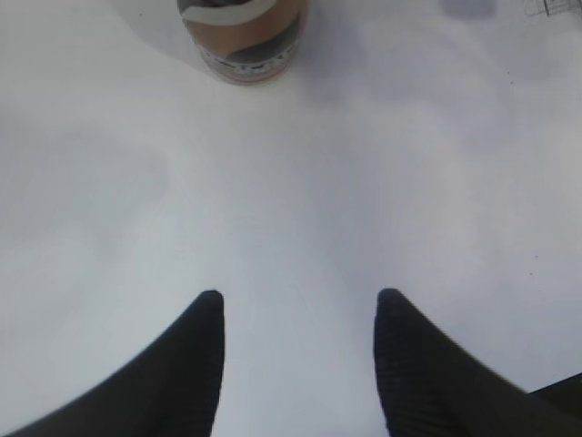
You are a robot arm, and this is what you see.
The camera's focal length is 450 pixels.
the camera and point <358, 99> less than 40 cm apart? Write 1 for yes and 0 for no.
1
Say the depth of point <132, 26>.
About 26.9 cm
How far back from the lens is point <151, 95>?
About 27.3 cm
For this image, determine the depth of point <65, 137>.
About 27.1 cm
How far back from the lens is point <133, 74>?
About 27.1 cm
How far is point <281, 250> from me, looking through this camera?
About 28.4 cm
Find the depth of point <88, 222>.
About 27.6 cm
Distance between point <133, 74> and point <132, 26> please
About 2.7 cm
